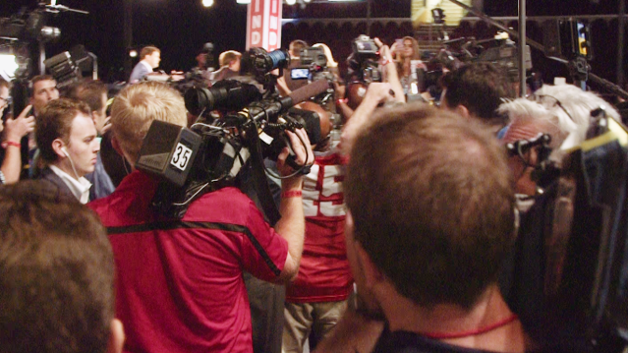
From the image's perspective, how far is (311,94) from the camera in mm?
2262

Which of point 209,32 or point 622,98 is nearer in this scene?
point 622,98

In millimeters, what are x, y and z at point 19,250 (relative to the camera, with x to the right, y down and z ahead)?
(-363, 91, 866)

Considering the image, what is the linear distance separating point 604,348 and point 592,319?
40 millimetres

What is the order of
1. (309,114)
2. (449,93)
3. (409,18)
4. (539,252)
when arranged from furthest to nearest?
(409,18), (449,93), (309,114), (539,252)

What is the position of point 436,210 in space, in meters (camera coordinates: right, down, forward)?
(0.16, 0.05, 0.92)

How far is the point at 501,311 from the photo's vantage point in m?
1.03

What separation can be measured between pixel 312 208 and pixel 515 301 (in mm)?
1922

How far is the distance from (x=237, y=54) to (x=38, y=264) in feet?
16.3

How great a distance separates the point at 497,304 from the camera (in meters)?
1.03

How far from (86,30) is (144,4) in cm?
140

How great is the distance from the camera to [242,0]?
12212 mm

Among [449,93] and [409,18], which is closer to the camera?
[449,93]

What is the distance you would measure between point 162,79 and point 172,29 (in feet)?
36.8

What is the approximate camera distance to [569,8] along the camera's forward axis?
12.4 m

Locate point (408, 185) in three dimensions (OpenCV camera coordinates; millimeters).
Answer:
(125, 12, 927)

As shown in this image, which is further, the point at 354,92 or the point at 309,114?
the point at 354,92

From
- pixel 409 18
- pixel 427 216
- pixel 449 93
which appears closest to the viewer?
pixel 427 216

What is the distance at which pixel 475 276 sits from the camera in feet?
3.14

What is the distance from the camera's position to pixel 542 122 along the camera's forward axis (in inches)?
70.5

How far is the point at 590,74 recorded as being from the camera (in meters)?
4.52

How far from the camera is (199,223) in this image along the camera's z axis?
1.79 metres

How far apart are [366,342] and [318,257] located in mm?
1958
